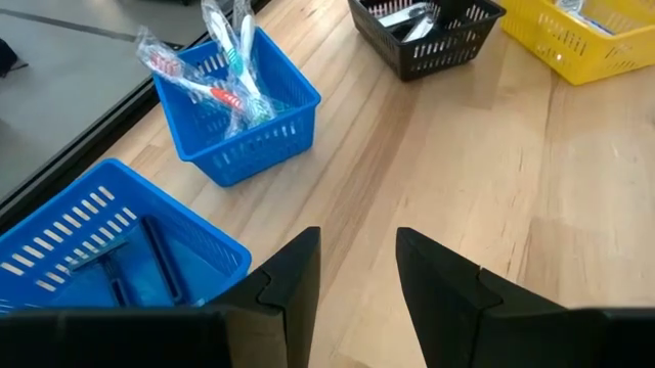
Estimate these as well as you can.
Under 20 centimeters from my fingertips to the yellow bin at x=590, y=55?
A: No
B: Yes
A

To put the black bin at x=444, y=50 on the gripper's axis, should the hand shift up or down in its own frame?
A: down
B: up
B

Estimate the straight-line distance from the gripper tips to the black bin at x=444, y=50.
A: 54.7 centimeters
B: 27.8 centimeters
B

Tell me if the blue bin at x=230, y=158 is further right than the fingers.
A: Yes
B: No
B

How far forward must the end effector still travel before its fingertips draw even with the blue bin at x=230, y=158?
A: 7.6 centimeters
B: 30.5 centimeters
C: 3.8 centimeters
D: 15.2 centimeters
D

